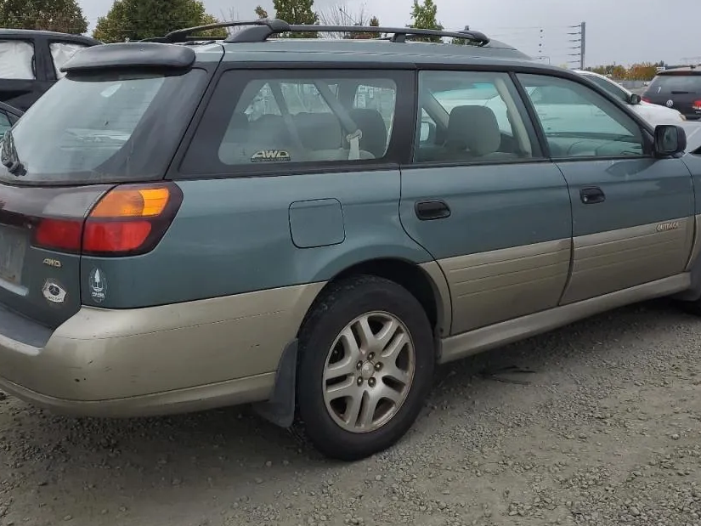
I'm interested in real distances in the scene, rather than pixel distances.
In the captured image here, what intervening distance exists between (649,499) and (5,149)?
9.39 feet

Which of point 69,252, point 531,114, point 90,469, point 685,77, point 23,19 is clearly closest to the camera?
point 69,252

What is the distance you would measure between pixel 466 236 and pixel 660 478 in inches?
47.0

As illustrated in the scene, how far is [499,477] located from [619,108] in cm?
215

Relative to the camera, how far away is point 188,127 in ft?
9.18

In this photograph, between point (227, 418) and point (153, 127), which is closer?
point (153, 127)

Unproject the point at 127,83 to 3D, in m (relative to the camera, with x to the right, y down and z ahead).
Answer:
(-0.82, -0.66, 3.03)

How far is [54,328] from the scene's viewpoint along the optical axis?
9.05 ft

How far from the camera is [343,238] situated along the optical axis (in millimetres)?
3000

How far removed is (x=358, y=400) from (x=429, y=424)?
538mm

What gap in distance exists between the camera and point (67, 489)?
10.2 feet

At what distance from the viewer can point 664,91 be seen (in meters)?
14.4

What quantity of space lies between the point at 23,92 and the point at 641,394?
804 cm

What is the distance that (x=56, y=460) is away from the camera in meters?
3.32

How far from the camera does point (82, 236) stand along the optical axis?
2630mm

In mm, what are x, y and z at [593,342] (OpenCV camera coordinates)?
(1364, 447, 4541)

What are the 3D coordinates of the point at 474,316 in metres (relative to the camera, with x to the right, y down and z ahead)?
(0.54, 0.23, 3.53)

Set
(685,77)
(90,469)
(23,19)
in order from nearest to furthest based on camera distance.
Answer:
(90,469), (685,77), (23,19)

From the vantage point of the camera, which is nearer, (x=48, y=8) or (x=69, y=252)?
(x=69, y=252)

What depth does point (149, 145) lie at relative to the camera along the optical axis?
9.05ft

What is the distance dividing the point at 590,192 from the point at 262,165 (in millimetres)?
1759

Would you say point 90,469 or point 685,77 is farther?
point 685,77

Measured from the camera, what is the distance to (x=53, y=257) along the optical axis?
2.73 metres
